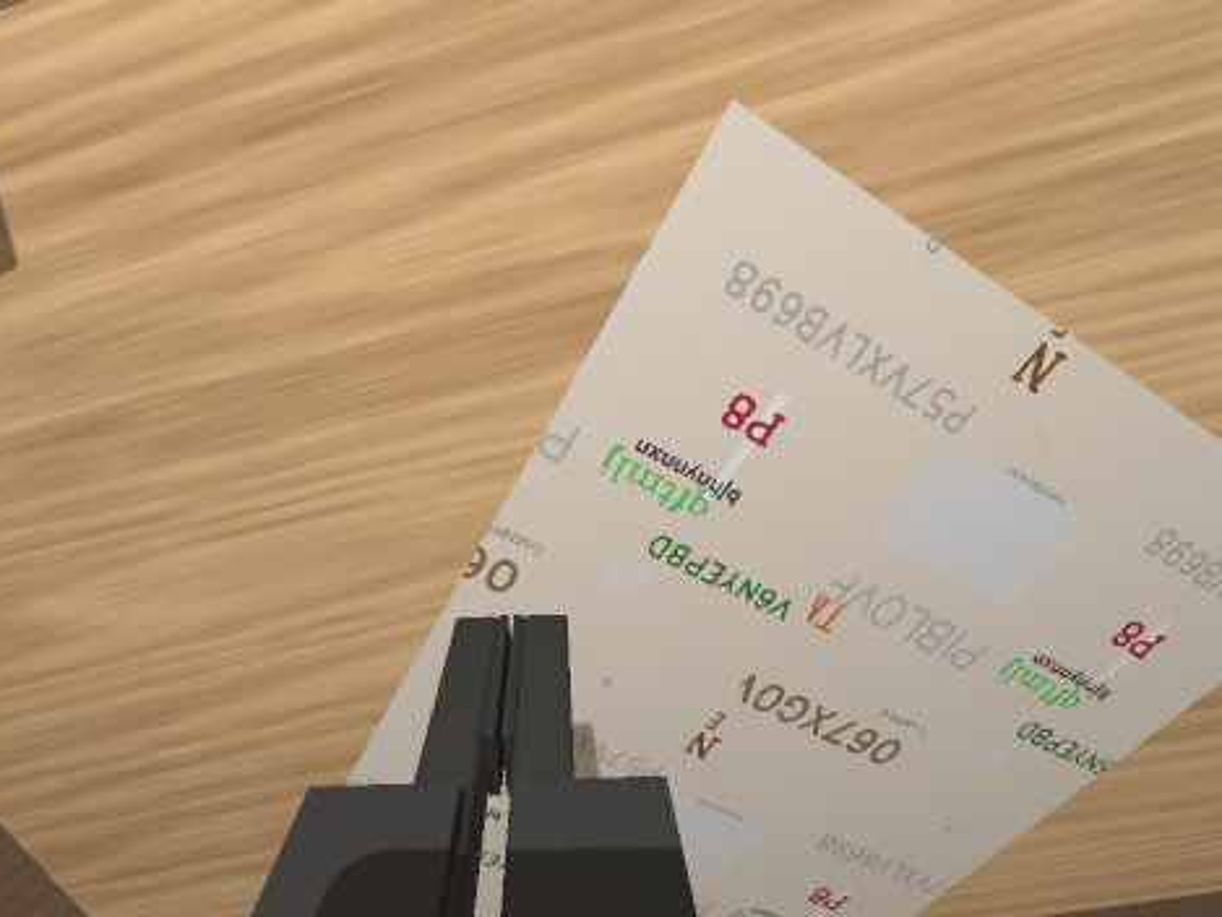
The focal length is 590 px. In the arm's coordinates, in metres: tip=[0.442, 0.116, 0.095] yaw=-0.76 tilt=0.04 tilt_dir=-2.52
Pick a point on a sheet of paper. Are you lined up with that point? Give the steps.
Sheet of paper: at (840, 566)
Going straight down, the gripper lands at: (524, 534)
Offset right in the picture ≈ 0.083 m
Offset up in the picture ≈ -0.012 m
Picture right, in the arm's axes = (cos(yaw), sin(yaw)) = (cos(-0.76), sin(-0.76)) = (0.725, -0.689)
Picture up, in the arm's axes = (-sin(yaw), cos(yaw)) = (0.689, 0.725)
Move = offset right × picture right + offset up × picture up = 0.083 × (0.725, -0.689) + (-0.012) × (0.689, 0.725) = (0.052, -0.066) m
Target = tip + move = (0.442, 0.116) + (0.052, -0.066) = (0.494, 0.050) m
Length of the move = √(0.052² + (-0.066)²) = 0.084 m
Lined up (within 0.02 m)? 0.084 ≥ 0.02, so no
